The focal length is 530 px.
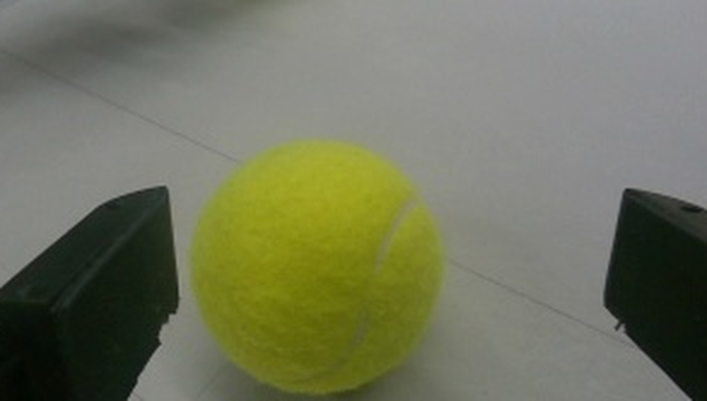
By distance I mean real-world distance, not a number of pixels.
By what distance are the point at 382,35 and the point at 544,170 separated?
0.13 metres

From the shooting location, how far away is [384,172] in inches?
5.40

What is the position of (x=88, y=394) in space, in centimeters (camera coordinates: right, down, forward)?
(-3.4, 2.5, 6.6)

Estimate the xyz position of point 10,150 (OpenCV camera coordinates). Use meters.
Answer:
(-0.175, -0.025, 0.262)

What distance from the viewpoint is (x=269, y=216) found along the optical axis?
123 mm

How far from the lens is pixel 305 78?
26.7cm

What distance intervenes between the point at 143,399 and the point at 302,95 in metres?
0.15

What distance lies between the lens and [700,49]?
0.24 meters

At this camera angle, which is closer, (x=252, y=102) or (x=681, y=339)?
(x=681, y=339)

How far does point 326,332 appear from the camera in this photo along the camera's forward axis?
12.3cm

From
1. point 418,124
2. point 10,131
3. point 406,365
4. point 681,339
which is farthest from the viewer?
point 10,131

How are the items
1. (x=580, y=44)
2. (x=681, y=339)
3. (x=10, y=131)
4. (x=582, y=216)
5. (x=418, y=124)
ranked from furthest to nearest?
(x=10, y=131) → (x=580, y=44) → (x=418, y=124) → (x=582, y=216) → (x=681, y=339)

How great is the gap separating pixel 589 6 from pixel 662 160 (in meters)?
0.12

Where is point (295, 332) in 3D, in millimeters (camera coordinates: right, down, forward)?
(-13, 30, 122)

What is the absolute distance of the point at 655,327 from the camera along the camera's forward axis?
87mm

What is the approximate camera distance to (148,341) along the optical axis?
0.274 ft

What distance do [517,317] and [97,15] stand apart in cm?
34.1

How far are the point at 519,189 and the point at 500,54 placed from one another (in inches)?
3.54

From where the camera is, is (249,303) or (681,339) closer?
(681,339)

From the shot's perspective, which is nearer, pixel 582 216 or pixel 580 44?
pixel 582 216

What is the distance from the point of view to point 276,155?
136 mm

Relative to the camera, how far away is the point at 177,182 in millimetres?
227

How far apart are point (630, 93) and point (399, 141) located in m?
0.10
